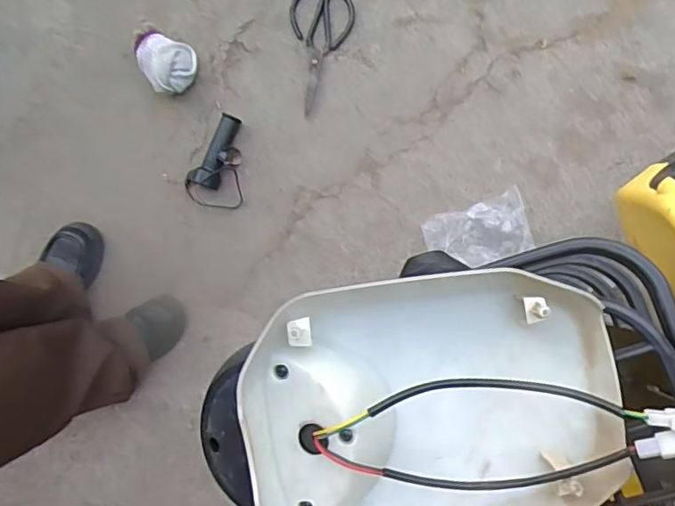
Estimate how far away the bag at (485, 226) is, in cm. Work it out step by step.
Edge pixels: (426, 247), (526, 214)
Real size ≈ 18.3 cm
Apparent size = √((526 − 426)² + (247 − 214)²) = 105 px
Focal length ≈ 560 px
Distance from the camera = focal length × real size ÷ apparent size = 560 × 18.3 ÷ 105 = 97.6 cm
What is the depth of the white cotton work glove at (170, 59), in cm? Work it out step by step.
Edge pixels: (158, 32), (158, 92)
Real size ≈ 10.8 cm
Apparent size = 92 − 32 = 60 px
Distance from the camera = focal length × real size ÷ apparent size = 560 × 10.8 ÷ 60 = 100.8 cm
